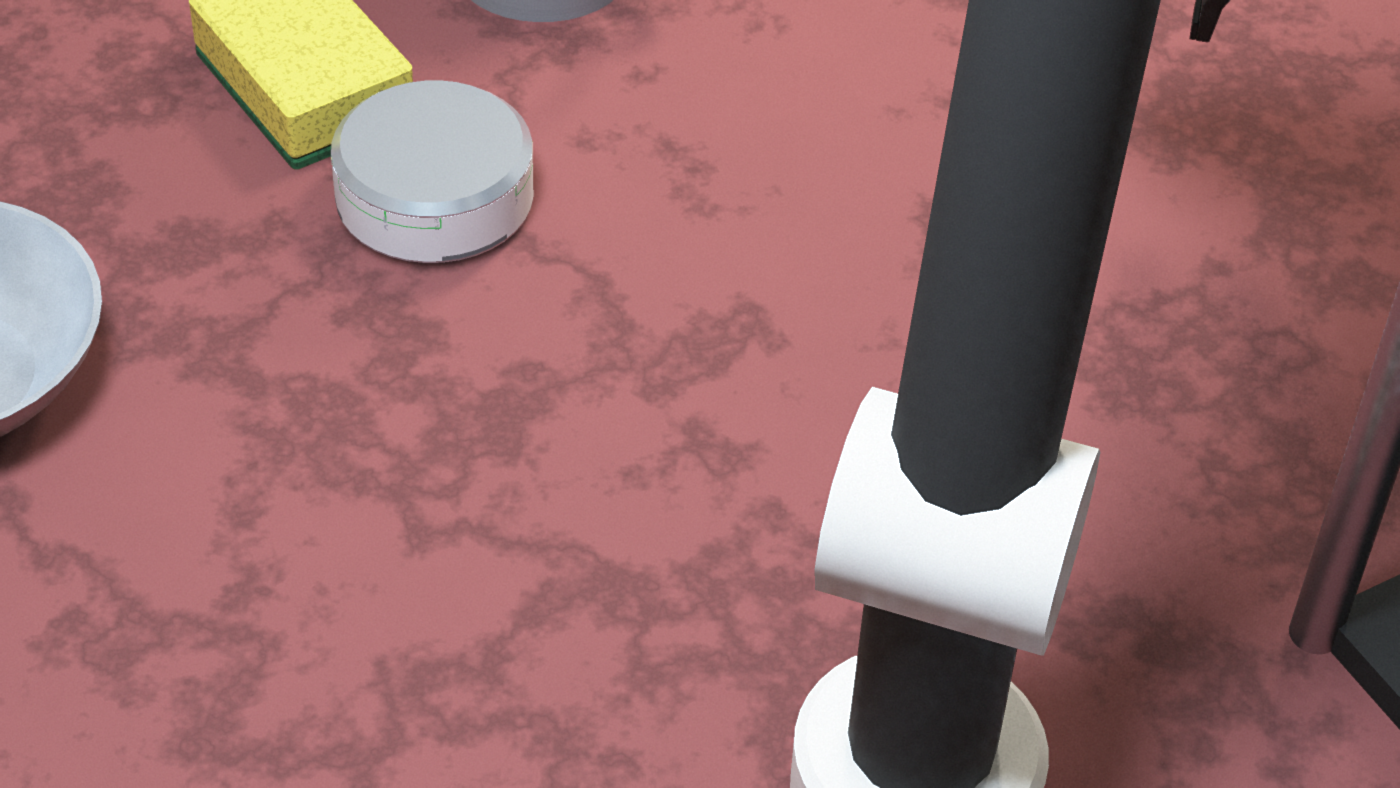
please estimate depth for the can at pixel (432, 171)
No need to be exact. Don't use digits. Forty-three inches
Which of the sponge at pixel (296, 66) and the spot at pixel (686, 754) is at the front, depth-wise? The spot at pixel (686, 754)
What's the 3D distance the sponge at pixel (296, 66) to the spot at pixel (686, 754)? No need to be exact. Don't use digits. Fifteen inches
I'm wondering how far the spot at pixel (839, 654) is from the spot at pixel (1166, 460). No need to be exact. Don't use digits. Seven inches
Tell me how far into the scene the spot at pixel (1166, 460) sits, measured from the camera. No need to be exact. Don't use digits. Forty-one inches
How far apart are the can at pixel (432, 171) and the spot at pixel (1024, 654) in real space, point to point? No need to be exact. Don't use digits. Thirteen inches
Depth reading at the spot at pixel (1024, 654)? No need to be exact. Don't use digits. Thirty-nine inches
